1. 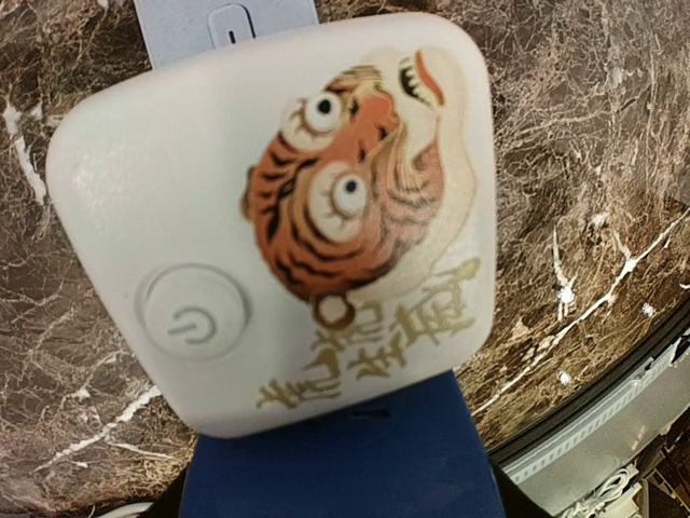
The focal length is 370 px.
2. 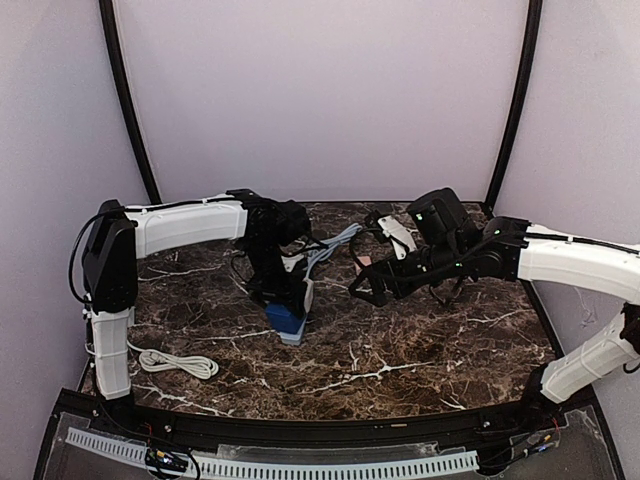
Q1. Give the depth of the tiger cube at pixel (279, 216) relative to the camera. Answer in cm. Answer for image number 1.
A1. 4.0

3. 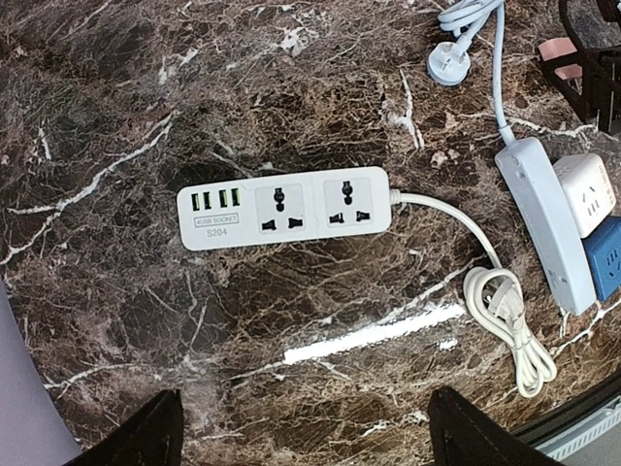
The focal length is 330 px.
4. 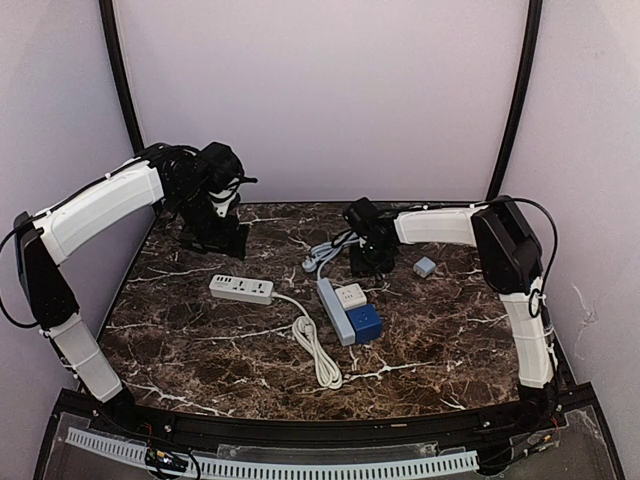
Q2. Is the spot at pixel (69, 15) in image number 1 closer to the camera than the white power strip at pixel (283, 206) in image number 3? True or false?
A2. true

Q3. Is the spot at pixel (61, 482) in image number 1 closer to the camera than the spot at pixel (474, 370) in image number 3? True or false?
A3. true

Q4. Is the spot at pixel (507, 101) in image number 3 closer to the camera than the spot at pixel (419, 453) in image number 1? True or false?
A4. false

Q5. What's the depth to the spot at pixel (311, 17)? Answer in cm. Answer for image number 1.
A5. 7.8

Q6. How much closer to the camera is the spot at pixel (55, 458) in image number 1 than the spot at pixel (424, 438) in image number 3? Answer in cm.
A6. 13.9

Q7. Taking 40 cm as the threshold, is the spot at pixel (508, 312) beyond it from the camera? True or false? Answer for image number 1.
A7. false

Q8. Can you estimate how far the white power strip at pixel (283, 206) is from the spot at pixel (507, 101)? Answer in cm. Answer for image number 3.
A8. 23.1

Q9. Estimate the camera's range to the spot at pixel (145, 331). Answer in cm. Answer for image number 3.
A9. 28.6

